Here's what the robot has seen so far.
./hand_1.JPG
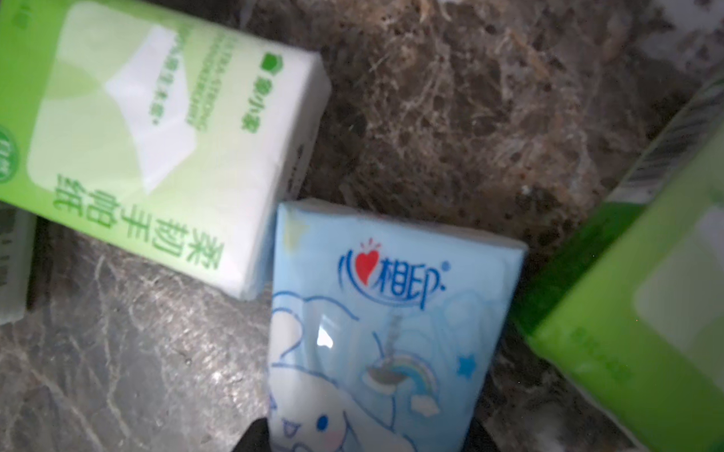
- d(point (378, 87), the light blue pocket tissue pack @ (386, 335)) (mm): 62
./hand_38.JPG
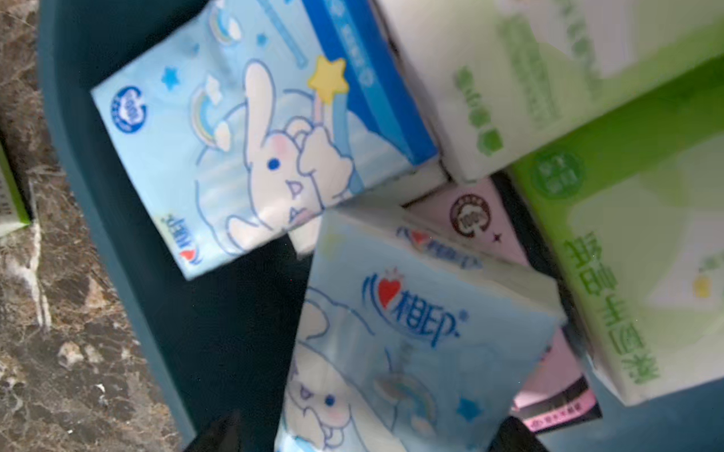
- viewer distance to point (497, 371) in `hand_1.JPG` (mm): 108
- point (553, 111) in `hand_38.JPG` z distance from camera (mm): 71
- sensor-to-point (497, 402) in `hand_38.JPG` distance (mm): 82
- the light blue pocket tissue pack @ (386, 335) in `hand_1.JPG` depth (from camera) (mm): 76
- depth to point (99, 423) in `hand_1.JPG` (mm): 119
